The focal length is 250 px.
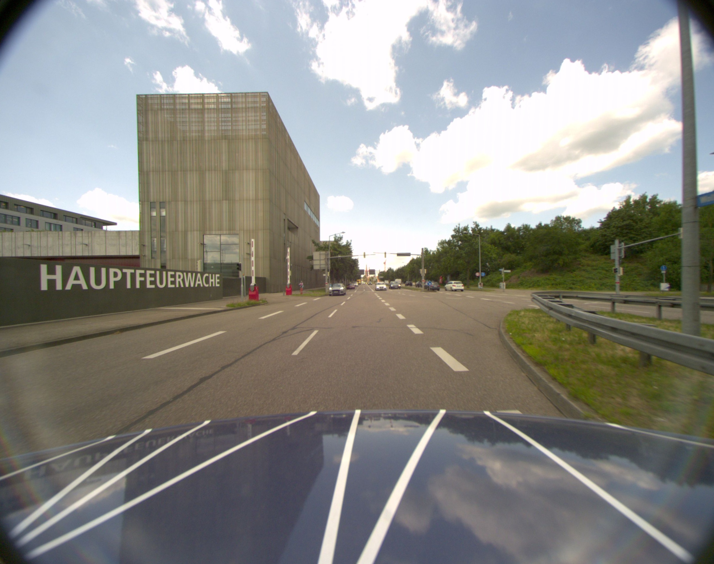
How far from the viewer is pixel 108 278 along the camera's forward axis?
40.5 feet

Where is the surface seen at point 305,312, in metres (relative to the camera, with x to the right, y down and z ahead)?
(-3.03, 1.58, 14.45)

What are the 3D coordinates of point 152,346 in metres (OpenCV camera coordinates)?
(-5.83, 1.75, 7.09)

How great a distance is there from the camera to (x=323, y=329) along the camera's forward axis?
9.07 metres

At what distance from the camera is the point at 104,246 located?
3442 centimetres

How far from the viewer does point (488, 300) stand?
2021 centimetres

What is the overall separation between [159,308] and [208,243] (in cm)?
2279

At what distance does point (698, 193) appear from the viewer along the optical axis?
404cm

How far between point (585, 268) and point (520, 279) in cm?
945

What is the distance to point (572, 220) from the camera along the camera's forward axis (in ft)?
204

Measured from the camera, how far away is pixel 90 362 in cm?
576

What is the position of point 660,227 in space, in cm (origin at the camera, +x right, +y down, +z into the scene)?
(5211, -991, 4330)

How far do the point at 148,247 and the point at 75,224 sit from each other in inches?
3072

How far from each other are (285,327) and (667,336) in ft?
34.9

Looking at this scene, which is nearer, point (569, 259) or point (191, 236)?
point (191, 236)

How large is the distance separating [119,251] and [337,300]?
3346 centimetres

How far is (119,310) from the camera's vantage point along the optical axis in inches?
510

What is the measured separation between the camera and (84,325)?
9.94 metres

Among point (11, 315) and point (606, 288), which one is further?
point (606, 288)

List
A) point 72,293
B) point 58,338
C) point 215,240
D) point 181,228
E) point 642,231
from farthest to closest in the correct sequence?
1. point 642,231
2. point 215,240
3. point 181,228
4. point 72,293
5. point 58,338

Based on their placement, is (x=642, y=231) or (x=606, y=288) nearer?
(x=606, y=288)

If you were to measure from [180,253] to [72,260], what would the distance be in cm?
1835

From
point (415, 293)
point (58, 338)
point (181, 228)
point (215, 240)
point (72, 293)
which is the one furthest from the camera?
point (215, 240)
